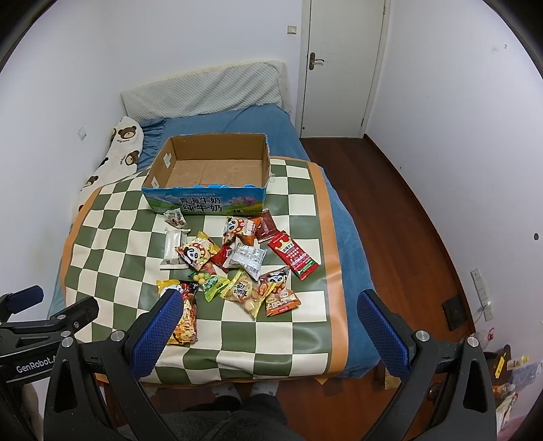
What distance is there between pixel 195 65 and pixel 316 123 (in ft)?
4.725

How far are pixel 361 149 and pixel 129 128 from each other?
2447 mm

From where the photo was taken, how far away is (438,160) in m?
1.277

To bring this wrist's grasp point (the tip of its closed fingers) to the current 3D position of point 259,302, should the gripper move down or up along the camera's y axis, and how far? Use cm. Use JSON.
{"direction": "down", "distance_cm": 14.8}

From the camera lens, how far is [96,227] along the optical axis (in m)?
0.579

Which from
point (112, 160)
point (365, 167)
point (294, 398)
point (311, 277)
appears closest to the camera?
point (311, 277)

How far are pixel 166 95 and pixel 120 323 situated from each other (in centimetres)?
188.6

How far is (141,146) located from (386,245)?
6.913 ft

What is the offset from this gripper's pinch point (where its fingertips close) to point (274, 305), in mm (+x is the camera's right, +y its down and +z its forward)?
(8, 158, 396)

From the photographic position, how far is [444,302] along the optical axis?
3.805 feet

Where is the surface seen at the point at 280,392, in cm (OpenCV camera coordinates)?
(5.8, 97.3, 98.1)

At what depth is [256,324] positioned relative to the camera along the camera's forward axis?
51.2cm

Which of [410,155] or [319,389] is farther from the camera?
[410,155]

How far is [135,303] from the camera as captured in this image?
481 millimetres

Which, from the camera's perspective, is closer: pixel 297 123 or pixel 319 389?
pixel 319 389

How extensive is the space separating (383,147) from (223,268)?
229.6 cm

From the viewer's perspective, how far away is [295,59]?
1454 millimetres

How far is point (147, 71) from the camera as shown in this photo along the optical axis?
122.1 centimetres

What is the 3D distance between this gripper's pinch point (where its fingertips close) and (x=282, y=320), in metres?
0.437

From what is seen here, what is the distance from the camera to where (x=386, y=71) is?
1.475 m

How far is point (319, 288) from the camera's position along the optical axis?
0.562 m

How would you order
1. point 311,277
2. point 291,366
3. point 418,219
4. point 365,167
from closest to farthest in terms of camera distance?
point 291,366, point 311,277, point 418,219, point 365,167

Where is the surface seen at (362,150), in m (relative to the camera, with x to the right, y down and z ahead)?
(1.097, -0.959, 2.199)

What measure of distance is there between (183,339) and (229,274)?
0.232 meters

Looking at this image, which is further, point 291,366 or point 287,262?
point 287,262

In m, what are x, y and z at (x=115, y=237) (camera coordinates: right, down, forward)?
(-0.530, 0.023, 0.573)

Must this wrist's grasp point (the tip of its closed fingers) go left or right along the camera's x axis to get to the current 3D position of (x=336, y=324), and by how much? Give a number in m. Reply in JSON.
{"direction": "right", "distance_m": 0.172}
